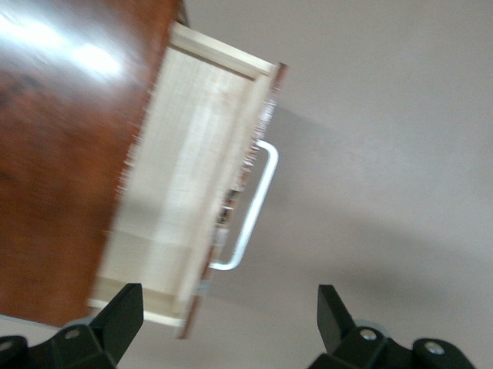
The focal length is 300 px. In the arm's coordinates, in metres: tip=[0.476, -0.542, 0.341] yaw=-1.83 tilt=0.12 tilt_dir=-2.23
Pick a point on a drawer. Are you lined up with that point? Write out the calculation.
Drawer: at (193, 170)
Where the gripper would land: (222, 226)
Gap right in the picture ≈ -0.032 m
Gap up in the picture ≈ 0.056 m
Picture right, in the arm's axes = (cos(yaw), sin(yaw)) = (cos(-1.83), sin(-1.83)) = (-0.256, -0.967)
Picture up, in the arm's axes = (-sin(yaw), cos(yaw)) = (0.967, -0.256)
Move = gap right × picture right + gap up × picture up = -0.032 × (-0.256, -0.967) + 0.056 × (0.967, -0.256) = (0.062, 0.017) m
Target = tip + move = (0.476, -0.542) + (0.062, 0.017) = (0.538, -0.525) m
Length of the move = √(0.062² + 0.017²) = 0.064 m
Lined up (within 0.02 m)? 0.064 ≥ 0.02, so no
